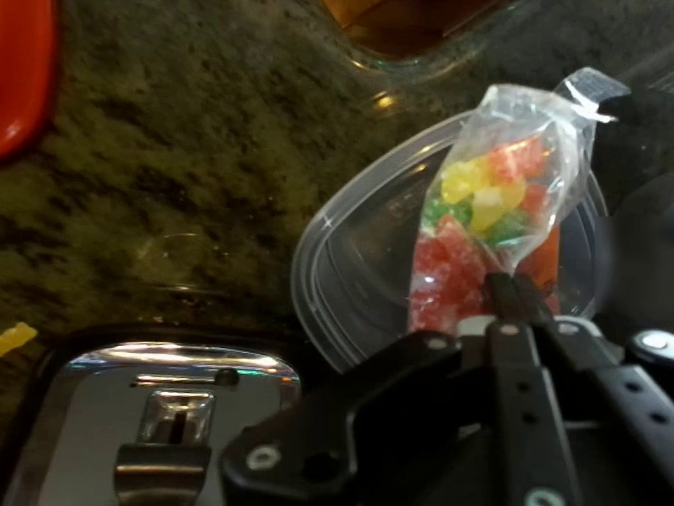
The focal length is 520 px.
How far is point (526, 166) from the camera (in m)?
0.162
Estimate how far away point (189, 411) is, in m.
0.277
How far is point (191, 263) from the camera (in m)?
0.326
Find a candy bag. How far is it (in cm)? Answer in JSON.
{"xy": [506, 190], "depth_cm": 16.1}
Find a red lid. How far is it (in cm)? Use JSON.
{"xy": [6, 27], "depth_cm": 24.7}
